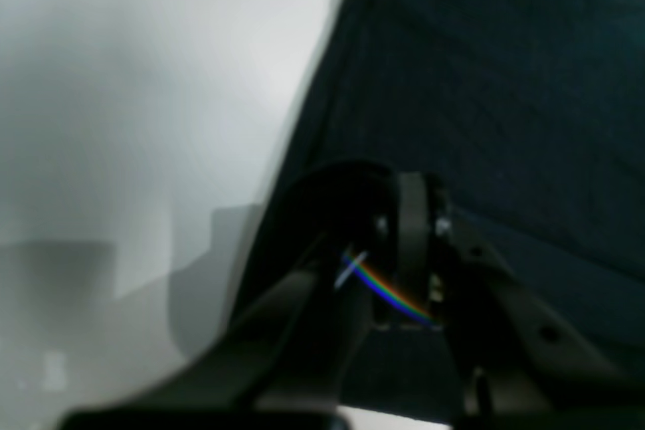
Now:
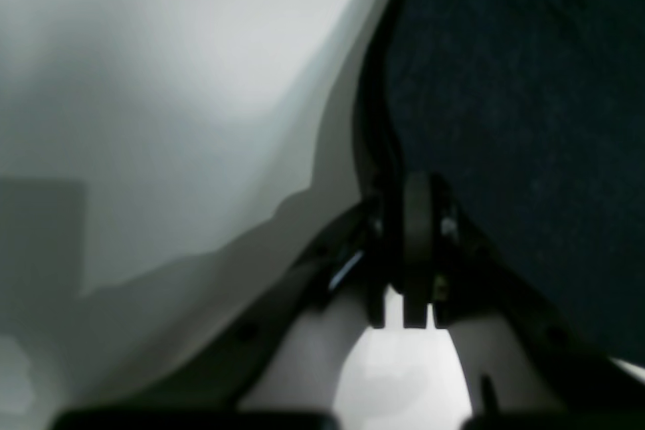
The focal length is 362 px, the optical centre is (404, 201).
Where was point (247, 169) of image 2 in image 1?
[157, 336]
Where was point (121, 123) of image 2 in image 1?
[63, 321]
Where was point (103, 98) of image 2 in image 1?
[51, 306]
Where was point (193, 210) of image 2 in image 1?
[118, 373]
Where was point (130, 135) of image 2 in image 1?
[70, 328]
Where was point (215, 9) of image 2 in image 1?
[125, 228]
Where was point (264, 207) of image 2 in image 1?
[172, 361]
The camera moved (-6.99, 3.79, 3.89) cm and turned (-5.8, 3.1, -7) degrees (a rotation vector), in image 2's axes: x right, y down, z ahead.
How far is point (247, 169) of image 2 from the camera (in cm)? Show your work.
In image 1: (157, 336)
Lens distortion: small
Corrected for the turn = (157, 336) rotated by (5.8, -3.1, 7) degrees = (122, 268)
Shift in x = 122 − 247 = -125 px
Pixels from centre = 122 − 404 = -282 px
Depth = (focal length × move right − pixels from centre × move ahead) / shift = (362 × (-6.99) − (-282) × 3.89) / (-125) = (-2530.38 − (-1096.98)) / (-125) = -1433.4 / (-125) = 11.5 cm
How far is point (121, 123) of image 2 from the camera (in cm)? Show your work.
In image 1: (63, 321)
Lens distortion: small
Corrected for the turn = (63, 321) rotated by (5.8, -3.1, 7) degrees = (22, 243)
Shift in y = 243 − 123 = 120 px
Pixels from centre = 243 − 201 = 42 px
Depth = (focal length × move down − pixels from centre × move ahead) / shift = (362 × 3.79 − 42 × 3.89) / 120 = (1371.98 − 163.38) / 120 = 1208.6 / 120 = 10.1 cm
